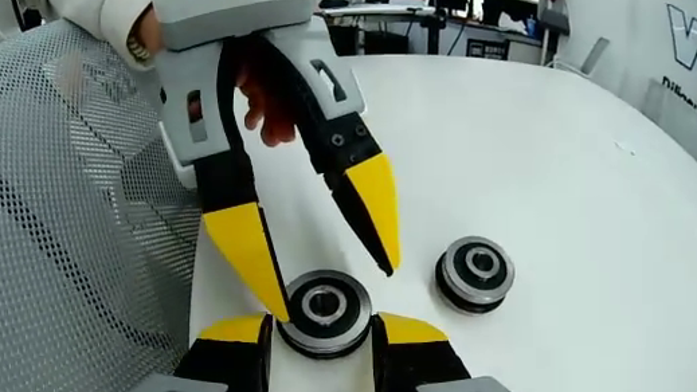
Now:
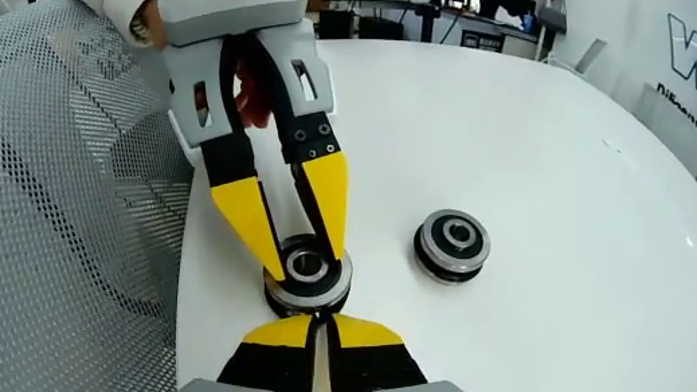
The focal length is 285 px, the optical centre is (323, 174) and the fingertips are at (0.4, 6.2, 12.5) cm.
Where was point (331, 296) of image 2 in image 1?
[352, 334]
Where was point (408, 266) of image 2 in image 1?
[431, 299]
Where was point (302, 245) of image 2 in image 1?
[319, 281]
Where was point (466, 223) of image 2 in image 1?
[490, 251]
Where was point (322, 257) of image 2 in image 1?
[341, 293]
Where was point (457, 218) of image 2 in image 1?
[480, 245]
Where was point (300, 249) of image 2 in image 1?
[316, 286]
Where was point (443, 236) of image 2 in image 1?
[466, 267]
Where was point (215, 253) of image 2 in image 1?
[219, 288]
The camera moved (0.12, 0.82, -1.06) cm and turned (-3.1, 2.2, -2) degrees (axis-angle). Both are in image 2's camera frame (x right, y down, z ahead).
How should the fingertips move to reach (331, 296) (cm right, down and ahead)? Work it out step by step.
Same point in image 1: (352, 334)
Lens distortion: too large to triangulate
Depth by eye ~ 11.7 cm
Right of the camera ~ 0.3 cm
Down from the camera ~ 5.3 cm
Offset = (right, down, depth) - fingertips = (0.3, 5.3, 11.7) - (0.4, 6.2, 12.5) = (-0.1, -0.9, -0.8) cm
Between the fingers? yes
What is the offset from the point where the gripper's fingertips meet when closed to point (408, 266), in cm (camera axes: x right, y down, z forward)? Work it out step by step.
Same point in image 1: (431, 299)
Lens distortion: too large to triangulate
Depth by eye ~ 14.4 cm
Right of the camera ~ 4.6 cm
Down from the camera ~ 5.0 cm
Offset = (right, down, depth) - fingertips = (4.6, 5.0, 14.4) - (0.4, 6.2, 12.5) = (4.2, -1.2, 1.9) cm
Between the fingers? no
